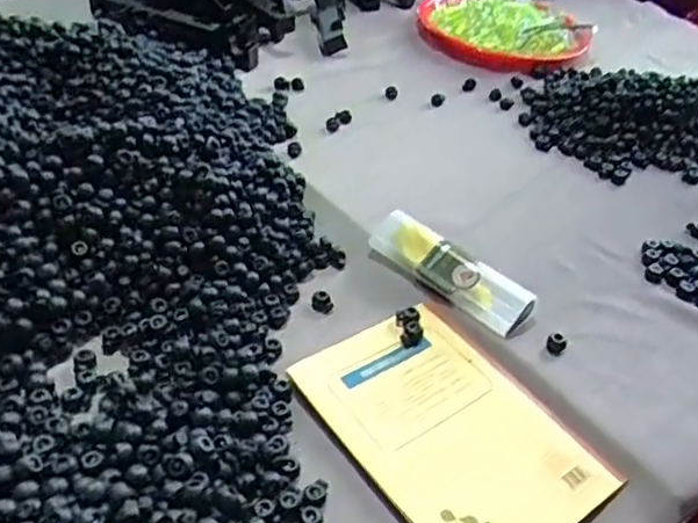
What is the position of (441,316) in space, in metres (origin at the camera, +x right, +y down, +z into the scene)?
(0.077, 0.045, 0.585)

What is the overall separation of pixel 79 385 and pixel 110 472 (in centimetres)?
9.3

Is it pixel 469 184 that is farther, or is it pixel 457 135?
pixel 457 135

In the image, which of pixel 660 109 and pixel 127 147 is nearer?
pixel 127 147

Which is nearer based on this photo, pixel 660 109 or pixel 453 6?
pixel 660 109

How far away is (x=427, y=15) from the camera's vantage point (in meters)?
1.088

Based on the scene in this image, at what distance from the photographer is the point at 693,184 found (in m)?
0.799

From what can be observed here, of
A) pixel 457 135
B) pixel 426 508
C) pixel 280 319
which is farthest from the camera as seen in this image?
pixel 457 135

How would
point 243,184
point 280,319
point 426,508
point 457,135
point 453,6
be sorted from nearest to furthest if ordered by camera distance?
point 426,508, point 280,319, point 243,184, point 457,135, point 453,6

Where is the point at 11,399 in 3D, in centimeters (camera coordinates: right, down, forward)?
(-23.1, 9.4, 49.2)

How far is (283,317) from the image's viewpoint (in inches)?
22.94

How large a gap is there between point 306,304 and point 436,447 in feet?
0.577

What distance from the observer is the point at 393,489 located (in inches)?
18.14

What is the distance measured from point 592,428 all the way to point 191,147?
0.412 meters

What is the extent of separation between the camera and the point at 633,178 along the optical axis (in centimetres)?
78.5

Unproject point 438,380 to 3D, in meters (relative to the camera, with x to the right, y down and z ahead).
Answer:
(0.068, 0.091, 0.537)

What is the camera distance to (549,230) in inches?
26.83

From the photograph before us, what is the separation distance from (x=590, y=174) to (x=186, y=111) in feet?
1.459

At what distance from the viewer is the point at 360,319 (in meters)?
0.593

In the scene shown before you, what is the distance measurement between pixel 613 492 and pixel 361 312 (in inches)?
9.36

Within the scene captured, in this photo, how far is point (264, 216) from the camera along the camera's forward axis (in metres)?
0.639

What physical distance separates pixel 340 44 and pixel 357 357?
1.893ft

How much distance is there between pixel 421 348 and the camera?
22.12 inches
